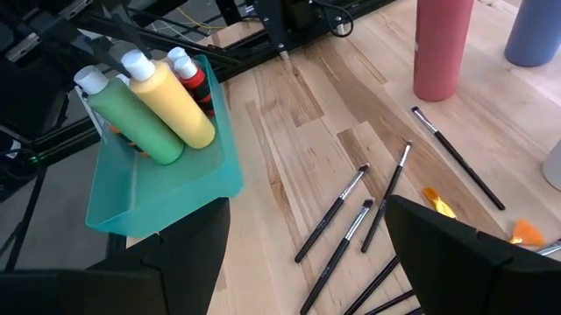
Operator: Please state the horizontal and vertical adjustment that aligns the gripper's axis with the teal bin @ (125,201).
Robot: left by 244 millimeters / down by 148 millimeters
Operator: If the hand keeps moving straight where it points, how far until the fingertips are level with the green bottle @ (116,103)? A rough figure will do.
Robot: 248 millimeters
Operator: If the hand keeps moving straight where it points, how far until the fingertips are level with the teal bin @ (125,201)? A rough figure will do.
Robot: 264 millimeters
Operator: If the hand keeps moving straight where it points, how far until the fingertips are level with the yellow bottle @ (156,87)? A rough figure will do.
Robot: 232 millimeters
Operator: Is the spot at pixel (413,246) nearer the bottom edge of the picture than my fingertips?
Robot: yes
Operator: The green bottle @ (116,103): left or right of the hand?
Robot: left
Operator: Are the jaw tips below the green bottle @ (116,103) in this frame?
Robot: yes
